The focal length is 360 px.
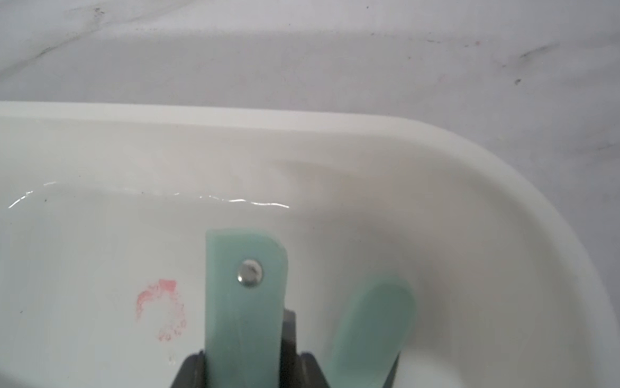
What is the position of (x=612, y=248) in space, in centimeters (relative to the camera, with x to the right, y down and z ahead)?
(10.6, 1.7, 14.9)

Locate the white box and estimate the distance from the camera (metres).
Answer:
[140, 110], 0.102 metres

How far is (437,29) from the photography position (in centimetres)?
17.0

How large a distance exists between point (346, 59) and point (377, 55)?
0.045 feet

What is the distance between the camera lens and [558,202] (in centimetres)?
15.3

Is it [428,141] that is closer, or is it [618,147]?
[428,141]

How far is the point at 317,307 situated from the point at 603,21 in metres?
0.16

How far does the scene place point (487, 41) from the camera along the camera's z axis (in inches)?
6.59

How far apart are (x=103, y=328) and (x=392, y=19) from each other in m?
0.19

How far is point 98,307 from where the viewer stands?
153 mm

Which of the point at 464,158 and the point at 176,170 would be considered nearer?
the point at 464,158

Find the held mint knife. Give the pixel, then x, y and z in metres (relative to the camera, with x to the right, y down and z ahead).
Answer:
(243, 294), at (-0.018, 0.024, 0.091)

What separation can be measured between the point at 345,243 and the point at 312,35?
9.5cm

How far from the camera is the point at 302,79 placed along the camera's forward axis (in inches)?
6.65

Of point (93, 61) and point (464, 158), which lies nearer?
point (464, 158)

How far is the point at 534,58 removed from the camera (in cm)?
16.5

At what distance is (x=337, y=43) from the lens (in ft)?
0.56

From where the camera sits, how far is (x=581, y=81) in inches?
6.35

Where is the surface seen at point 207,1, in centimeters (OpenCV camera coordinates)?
(-5.7, -9.8, 18.2)
